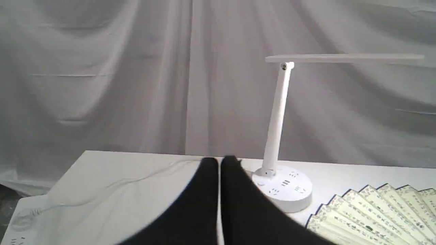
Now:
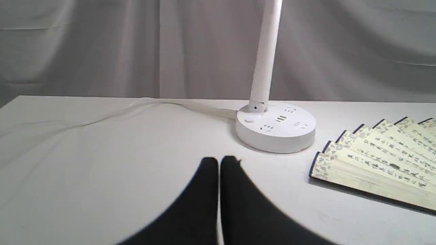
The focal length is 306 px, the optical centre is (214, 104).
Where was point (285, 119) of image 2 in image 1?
[289, 184]
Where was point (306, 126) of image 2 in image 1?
[304, 191]
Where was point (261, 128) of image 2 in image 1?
[270, 191]
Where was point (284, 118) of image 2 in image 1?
[288, 182]
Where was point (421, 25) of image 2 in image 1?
[424, 80]
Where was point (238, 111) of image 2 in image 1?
[253, 174]
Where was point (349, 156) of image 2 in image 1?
[335, 217]
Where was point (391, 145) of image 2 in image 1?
[369, 209]
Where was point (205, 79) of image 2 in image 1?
[226, 122]
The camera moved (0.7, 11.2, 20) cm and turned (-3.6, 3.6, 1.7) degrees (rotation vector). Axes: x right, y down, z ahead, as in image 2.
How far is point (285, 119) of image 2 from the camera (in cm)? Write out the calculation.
Match in image 1: (289, 184)
Lens distortion: small
Without the rotation = (289, 184) rotated by (3.6, -3.6, -1.7) degrees = (270, 161)
Disparity in y = 161 - 119 = 42 px
Pixels from centre = 161 - 104 = 57 px
Depth = (focal length * move down - pixels from centre * move ahead) / disparity = (306 * 11.2 - 57 * 20) / 42 = (3427.2 - 1140) / 42 = 2287.2 / 42 = 54.5 cm
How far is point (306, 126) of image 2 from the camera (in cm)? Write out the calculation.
Match in image 1: (304, 191)
Lens distortion: small
Without the rotation = (304, 191) rotated by (3.6, -3.6, -1.7) degrees = (284, 167)
Disparity in y = 167 - 126 = 41 px
Pixels from centre = 167 - 104 = 63 px
Depth = (focal length * move down - pixels from centre * move ahead) / disparity = (306 * 11.2 - 63 * 20) / 41 = (3427.2 - 1260) / 41 = 2167.2 / 41 = 52.9 cm
